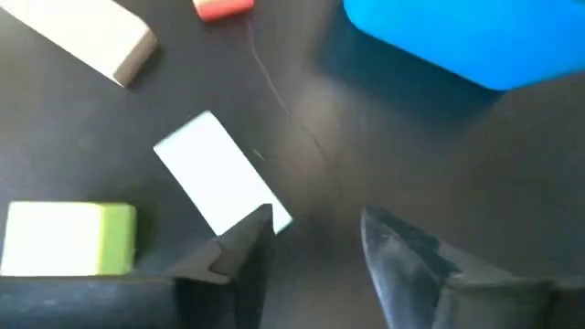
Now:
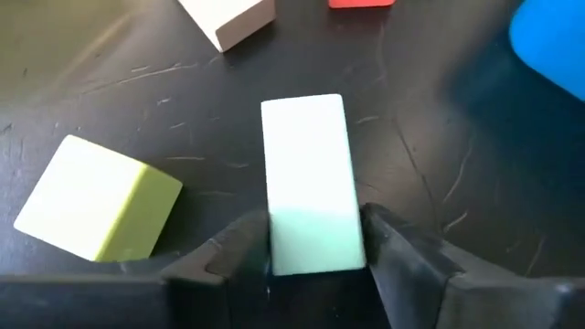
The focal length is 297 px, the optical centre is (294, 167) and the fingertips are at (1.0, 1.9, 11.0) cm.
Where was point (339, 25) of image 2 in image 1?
[213, 30]
